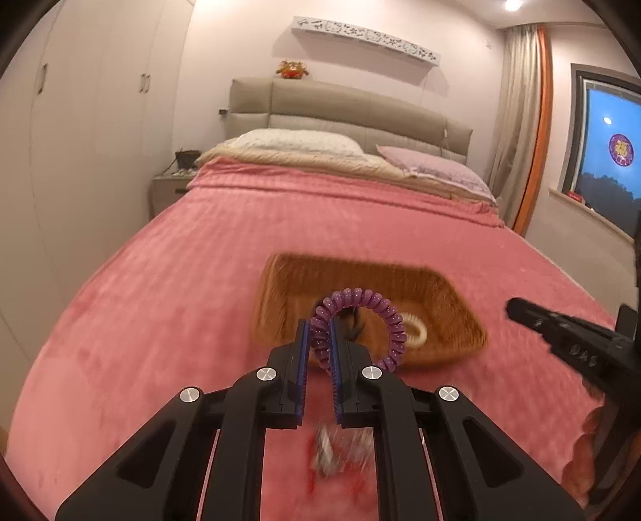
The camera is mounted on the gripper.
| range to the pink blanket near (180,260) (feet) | 1.4 |
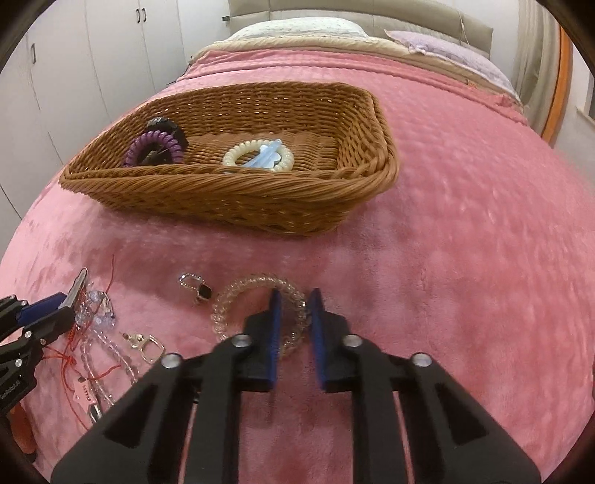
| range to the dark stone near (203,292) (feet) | 0.4 |
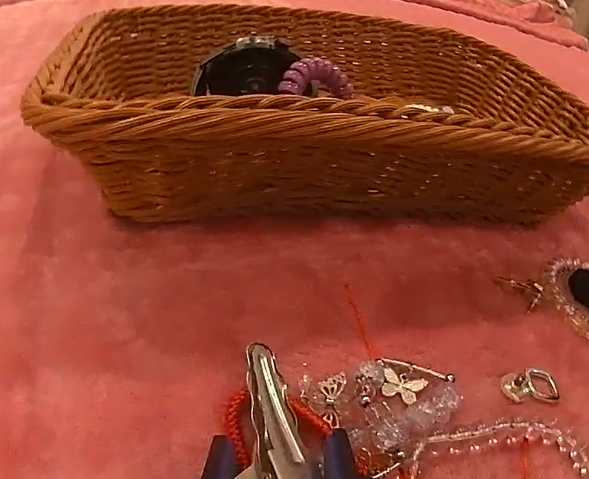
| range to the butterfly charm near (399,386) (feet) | 0.5 |
